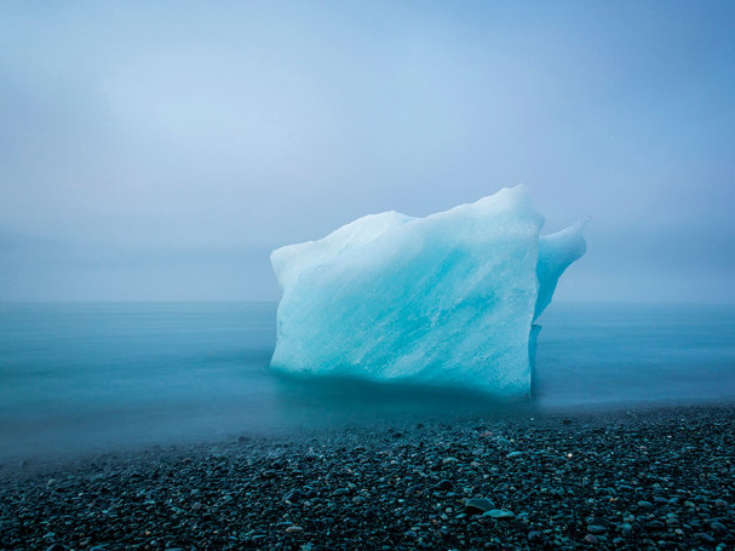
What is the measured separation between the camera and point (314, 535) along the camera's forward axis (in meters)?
3.15

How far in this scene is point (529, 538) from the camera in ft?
9.75

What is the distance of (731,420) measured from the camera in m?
6.37

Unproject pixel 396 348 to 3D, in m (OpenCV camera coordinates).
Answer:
(0.57, 1.41, 8.59)

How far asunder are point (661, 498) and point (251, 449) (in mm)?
4370

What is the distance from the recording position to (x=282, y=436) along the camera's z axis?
6246mm

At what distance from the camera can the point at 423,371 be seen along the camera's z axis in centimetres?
837

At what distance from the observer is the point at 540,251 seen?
32.4ft

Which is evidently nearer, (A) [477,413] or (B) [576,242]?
(A) [477,413]

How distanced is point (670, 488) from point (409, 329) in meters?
5.26

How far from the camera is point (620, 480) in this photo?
389 centimetres

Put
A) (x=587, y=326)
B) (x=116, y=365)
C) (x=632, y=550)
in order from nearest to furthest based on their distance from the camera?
1. (x=632, y=550)
2. (x=116, y=365)
3. (x=587, y=326)

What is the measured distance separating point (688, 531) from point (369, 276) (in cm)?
631

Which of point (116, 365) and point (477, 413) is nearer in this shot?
point (477, 413)

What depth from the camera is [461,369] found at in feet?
26.8

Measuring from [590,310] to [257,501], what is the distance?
7047 cm

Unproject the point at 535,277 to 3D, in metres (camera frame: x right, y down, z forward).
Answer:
(3.07, 0.05, 8.03)

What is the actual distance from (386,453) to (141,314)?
50341mm

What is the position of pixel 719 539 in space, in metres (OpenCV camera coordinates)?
(2.31, 1.73, 2.86)

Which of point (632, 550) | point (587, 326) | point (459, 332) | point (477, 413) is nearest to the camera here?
point (632, 550)

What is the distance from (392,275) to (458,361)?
2.02m

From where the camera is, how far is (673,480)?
3860mm

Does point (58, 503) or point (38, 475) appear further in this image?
point (38, 475)
